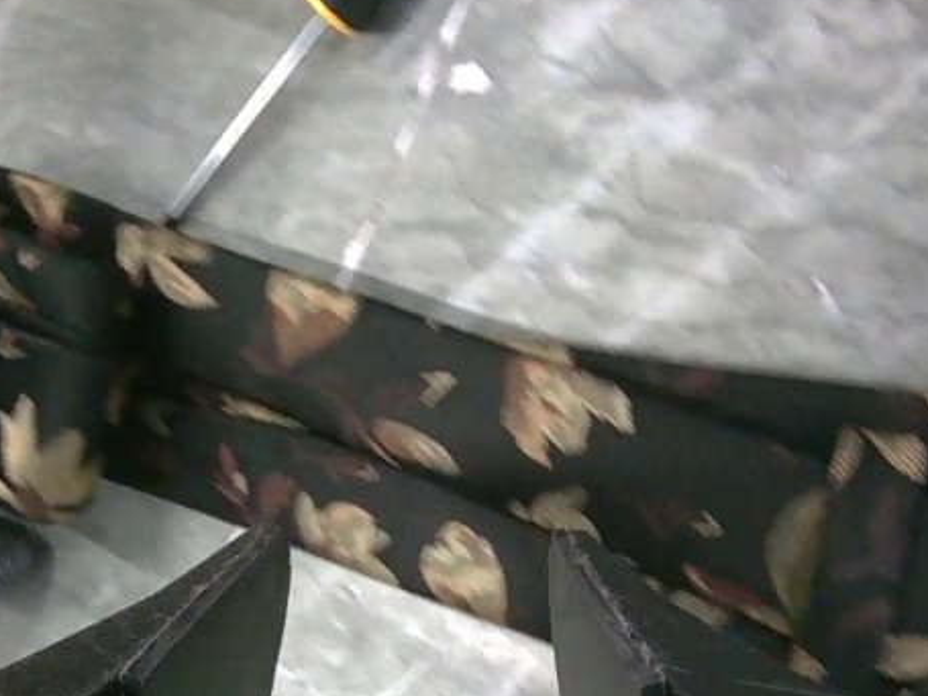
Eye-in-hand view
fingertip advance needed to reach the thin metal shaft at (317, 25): 12.0 centimetres
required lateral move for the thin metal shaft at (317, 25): left
